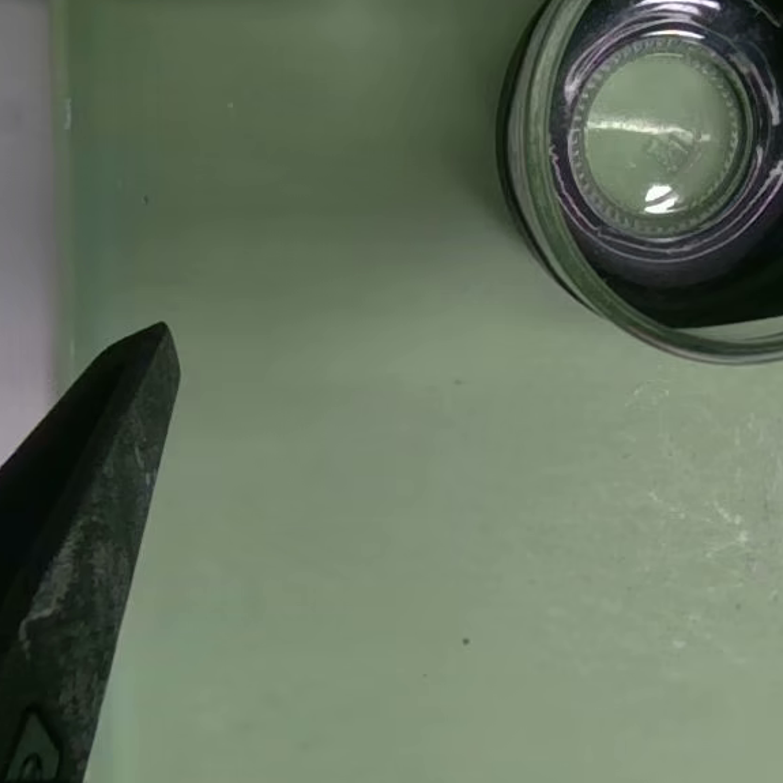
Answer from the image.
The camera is 19 cm above the shelf.
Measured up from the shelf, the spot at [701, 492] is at 0 cm.
